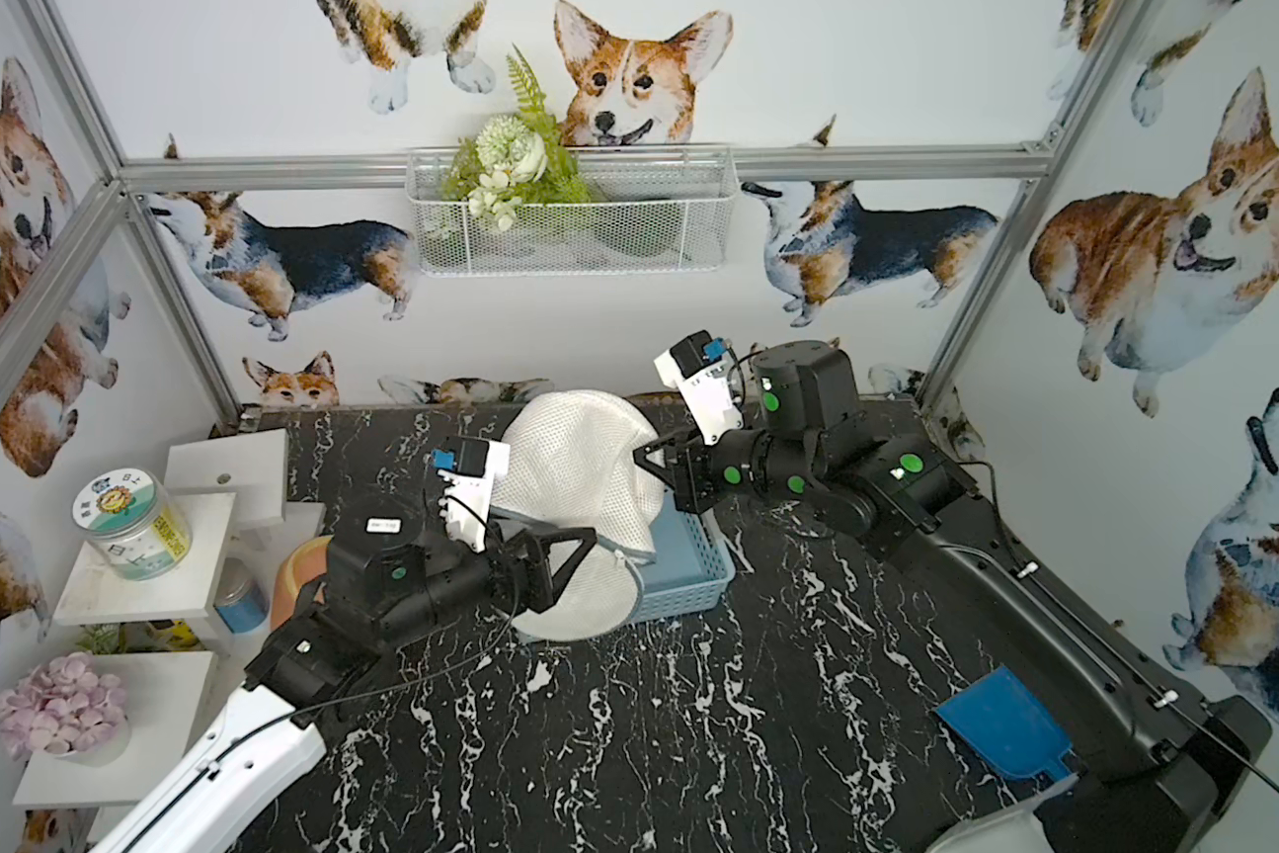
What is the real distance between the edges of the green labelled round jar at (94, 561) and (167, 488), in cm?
9.9
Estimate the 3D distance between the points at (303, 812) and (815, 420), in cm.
69.9
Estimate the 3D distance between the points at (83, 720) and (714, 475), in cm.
58.9
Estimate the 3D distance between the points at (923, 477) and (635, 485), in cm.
28.3
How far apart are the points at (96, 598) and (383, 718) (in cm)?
34.6
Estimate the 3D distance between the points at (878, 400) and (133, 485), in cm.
111.6
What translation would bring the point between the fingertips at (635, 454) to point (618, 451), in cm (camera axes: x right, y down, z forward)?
-1.8, -0.3, -1.4
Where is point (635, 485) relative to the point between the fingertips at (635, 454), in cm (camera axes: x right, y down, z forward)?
0.1, 3.1, 0.8
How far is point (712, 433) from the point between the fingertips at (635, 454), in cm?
11.1
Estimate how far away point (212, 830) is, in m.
0.446
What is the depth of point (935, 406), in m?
1.259
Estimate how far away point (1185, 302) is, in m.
0.788
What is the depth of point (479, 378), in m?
1.240
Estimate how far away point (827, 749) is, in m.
0.872
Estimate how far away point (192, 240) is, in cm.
102.9
